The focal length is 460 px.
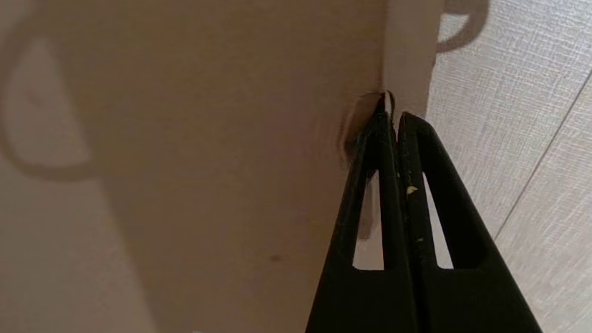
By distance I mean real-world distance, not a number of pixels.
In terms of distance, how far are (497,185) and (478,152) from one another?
0.088 ft

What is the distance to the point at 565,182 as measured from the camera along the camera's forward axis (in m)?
0.24

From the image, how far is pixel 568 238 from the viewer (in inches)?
10.44

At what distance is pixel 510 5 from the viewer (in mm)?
191

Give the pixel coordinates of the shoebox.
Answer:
(184,99)

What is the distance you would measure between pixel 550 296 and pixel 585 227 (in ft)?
0.23

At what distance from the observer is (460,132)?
24.3 centimetres

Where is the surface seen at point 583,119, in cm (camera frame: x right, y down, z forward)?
(14.5, -2.3, 21.5)

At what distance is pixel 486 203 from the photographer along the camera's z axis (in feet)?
0.88

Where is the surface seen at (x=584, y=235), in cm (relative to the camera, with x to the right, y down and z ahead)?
(17.5, 4.3, 26.0)

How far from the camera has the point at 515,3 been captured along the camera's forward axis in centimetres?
19.0

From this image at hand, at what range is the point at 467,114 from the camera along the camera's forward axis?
0.23 m

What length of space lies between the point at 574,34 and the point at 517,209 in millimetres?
113

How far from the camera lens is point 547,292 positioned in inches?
11.83
